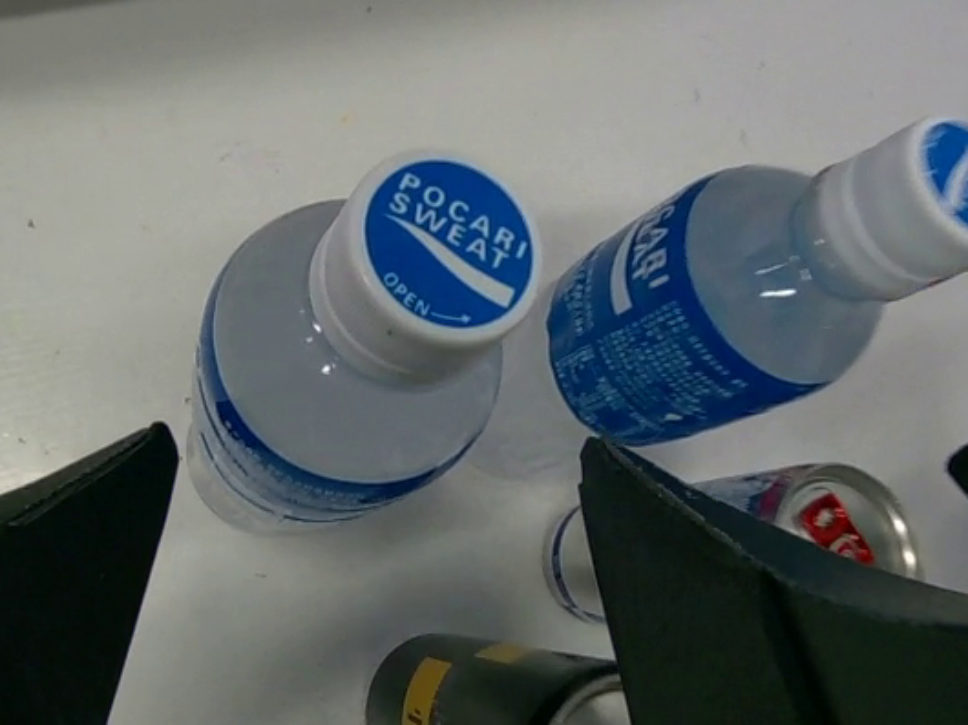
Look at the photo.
Prompt: Let me know the depth of the dark can near (497,716).
(A) 168 mm
(B) 63 mm
(C) 39 mm
(D) 103 mm
Response: (A) 168 mm

Prompt: Is the target, the dark can near (497,716), left or right of where the fingers are?
(A) left
(B) right
Response: (B) right

